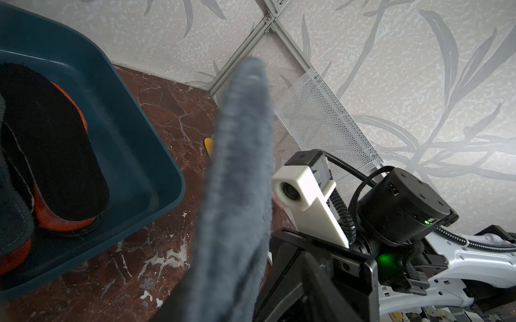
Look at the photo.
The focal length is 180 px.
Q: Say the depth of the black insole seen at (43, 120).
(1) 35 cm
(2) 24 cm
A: 2
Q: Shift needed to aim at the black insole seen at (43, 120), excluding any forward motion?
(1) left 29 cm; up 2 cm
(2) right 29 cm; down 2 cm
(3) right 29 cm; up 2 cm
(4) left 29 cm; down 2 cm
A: 1
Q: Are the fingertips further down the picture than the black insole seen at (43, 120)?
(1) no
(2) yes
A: 2
